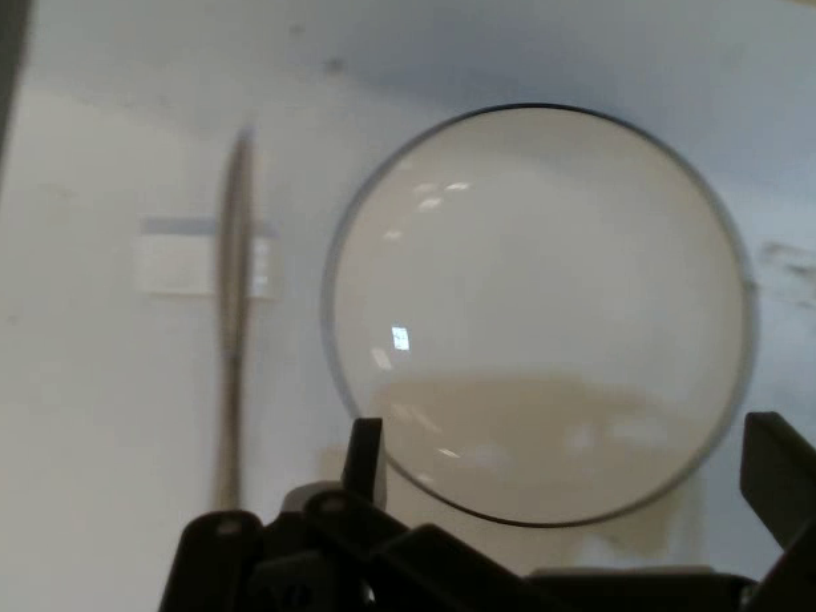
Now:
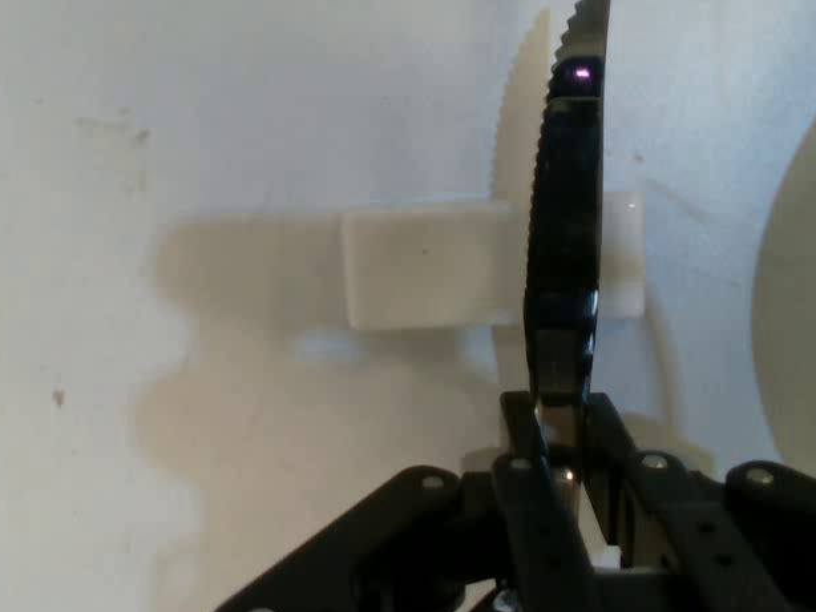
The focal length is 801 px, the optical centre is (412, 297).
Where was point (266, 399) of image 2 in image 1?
[102, 336]
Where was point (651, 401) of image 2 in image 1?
[282, 354]
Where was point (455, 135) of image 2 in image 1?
[203, 210]
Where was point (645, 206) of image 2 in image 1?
[286, 253]
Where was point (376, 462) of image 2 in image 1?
[149, 375]
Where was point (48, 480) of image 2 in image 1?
out of view
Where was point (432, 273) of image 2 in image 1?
[176, 275]
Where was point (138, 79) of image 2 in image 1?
[67, 173]
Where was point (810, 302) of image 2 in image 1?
[359, 309]
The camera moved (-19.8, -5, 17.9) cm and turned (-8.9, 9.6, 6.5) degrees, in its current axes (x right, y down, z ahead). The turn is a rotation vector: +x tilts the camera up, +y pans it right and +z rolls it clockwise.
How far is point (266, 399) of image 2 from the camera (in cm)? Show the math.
In image 1: (102, 336)
Lens distortion: small
With the camera's turn undone = (102, 336) rotated by (8.9, -9.6, -6.5) degrees = (-65, 255)
Shift in x = -65 − 266 = -331 px
Pixels from centre = -65 − 412 = -477 px
Depth = (focal length × move right − pixels from centre × move ahead) ÷ shift = (801 × (-19.8) − (-477) × 17.9) ÷ (-331) = (-15859.8 − (-8538.3)) ÷ (-331) = -7321.5 ÷ (-331) = 22.1 cm
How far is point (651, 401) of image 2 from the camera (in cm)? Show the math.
In image 1: (282, 354)
Lens distortion: small
With the camera's turn undone = (282, 354) rotated by (8.9, -9.6, -6.5) degrees = (140, 252)
Shift in x = 140 − 651 = -511 px
Pixels from centre = 140 − 412 = -272 px
Depth = (focal length × move right − pixels from centre × move ahead) ÷ shift = (801 × (-19.8) − (-272) × 17.9) ÷ (-511) = (-15859.8 − (-4868.8)) ÷ (-511) = -10991 ÷ (-511) = 21.5 cm
